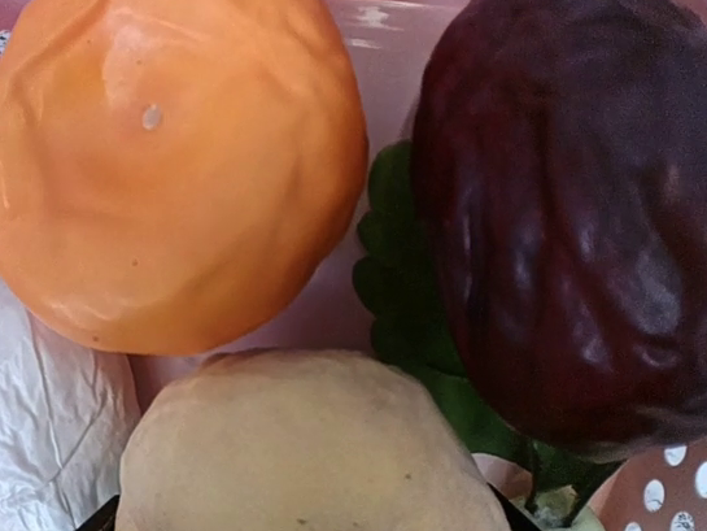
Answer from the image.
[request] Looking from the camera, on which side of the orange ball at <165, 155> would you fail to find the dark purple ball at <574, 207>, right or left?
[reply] Left
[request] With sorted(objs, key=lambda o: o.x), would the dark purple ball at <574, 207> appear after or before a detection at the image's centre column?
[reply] After
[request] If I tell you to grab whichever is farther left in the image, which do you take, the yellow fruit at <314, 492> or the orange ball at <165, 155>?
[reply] The orange ball
